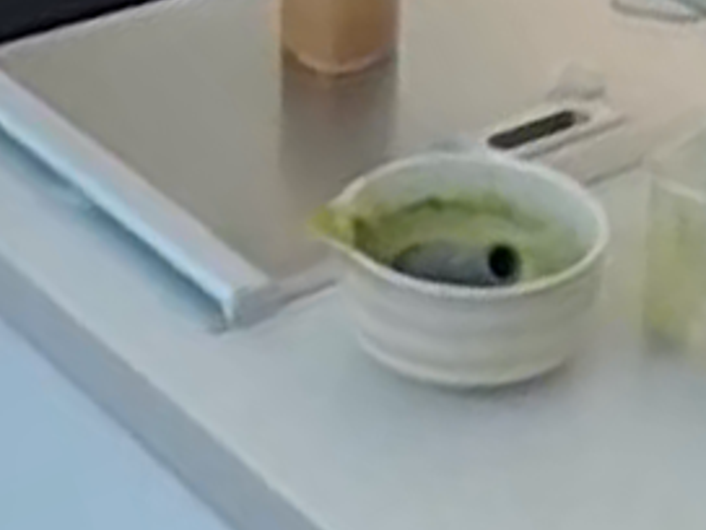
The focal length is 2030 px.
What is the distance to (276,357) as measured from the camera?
3.114 feet

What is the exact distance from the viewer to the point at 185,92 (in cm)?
118.5

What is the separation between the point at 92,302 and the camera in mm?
993

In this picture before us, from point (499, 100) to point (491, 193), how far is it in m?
0.234

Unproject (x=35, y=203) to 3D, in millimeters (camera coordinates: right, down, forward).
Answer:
(-163, -32, 1053)

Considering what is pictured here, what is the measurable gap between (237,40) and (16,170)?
19.2 centimetres

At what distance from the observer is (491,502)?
0.878m

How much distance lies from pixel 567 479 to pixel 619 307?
0.319 feet

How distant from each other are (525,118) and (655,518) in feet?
1.124

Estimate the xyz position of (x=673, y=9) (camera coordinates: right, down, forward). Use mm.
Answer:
(200, -159, 1251)

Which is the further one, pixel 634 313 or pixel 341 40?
pixel 341 40

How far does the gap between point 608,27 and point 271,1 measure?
0.205 metres

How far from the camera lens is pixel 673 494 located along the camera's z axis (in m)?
0.863

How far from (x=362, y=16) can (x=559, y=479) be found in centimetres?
36.7

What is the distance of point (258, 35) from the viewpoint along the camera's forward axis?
1200 mm

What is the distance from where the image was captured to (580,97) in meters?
1.145

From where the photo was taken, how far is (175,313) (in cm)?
97.7

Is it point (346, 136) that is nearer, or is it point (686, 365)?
point (686, 365)

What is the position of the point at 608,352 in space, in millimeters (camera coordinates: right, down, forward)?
(118, 40, 931)

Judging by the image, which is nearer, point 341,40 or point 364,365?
point 364,365

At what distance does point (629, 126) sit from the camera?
1143 mm
